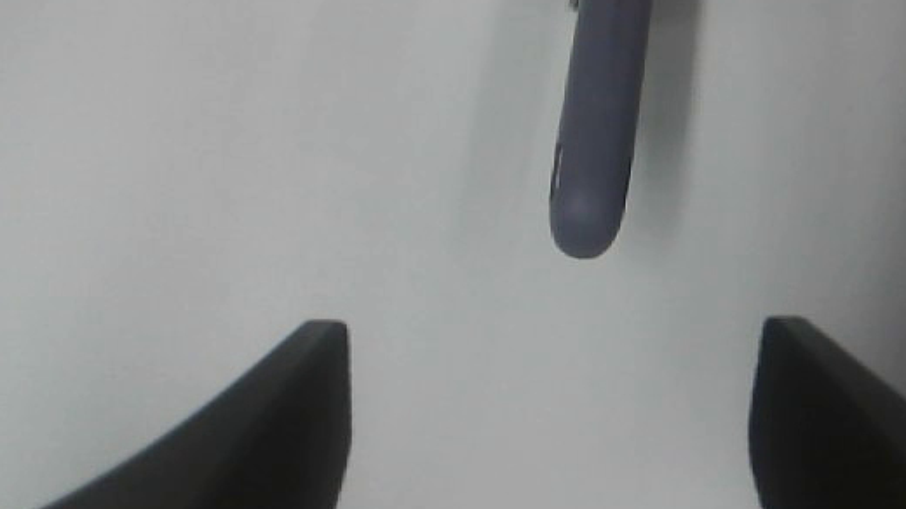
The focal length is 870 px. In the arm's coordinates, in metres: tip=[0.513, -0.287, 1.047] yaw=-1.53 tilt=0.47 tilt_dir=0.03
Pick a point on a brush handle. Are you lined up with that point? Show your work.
Brush handle: pixel (594, 149)
Where the gripper would land: (531, 286)
Gap right in the image ≈ 0.021 m
Gap up in the image ≈ 0.054 m
Image right, in the arm's axes = (cos(yaw), sin(yaw)) = (cos(-1.53), sin(-1.53)) = (0.041, -0.999)
Image up, in the arm's axes = (-sin(yaw), cos(yaw)) = (0.999, 0.041)
Move = gap right × image right + gap up × image up = 0.021 × (0.041, -0.999) + 0.054 × (0.999, 0.041) = (0.055, -0.019) m
Target = tip + move = (0.513, -0.287) + (0.055, -0.019) = (0.568, -0.306) m
Distance to move = √(0.055² + (-0.019)²) = 0.058 m
Lined up (within 0.02 m)? 0.058 ≥ 0.02, so no
